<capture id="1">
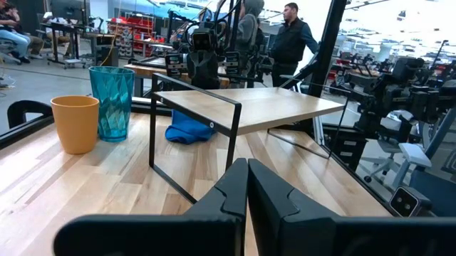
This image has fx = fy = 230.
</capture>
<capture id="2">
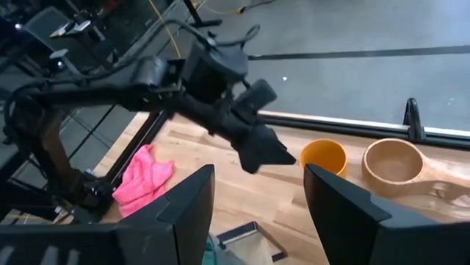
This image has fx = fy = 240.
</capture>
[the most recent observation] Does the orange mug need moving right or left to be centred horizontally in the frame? left
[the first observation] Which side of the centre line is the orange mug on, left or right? left
